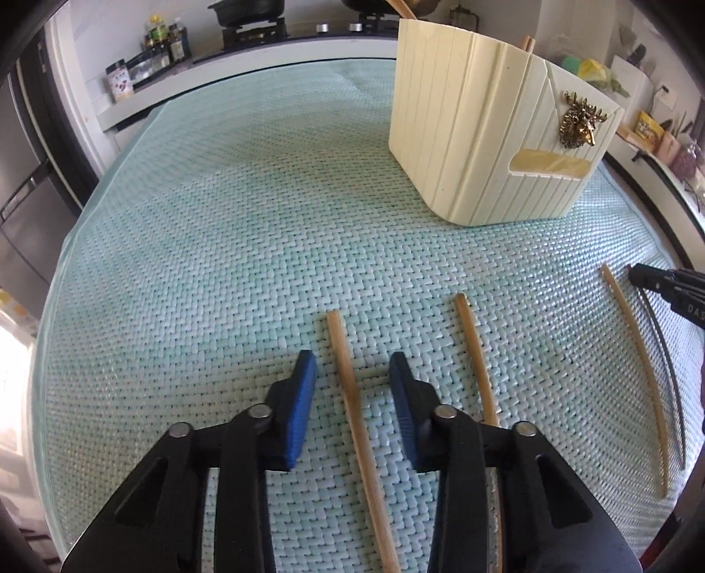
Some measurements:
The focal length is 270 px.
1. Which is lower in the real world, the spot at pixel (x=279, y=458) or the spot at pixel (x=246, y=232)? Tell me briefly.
The spot at pixel (x=246, y=232) is lower.
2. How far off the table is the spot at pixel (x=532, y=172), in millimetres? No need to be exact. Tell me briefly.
Its height is 49mm.
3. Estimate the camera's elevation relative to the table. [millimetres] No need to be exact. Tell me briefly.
It's 126mm up.
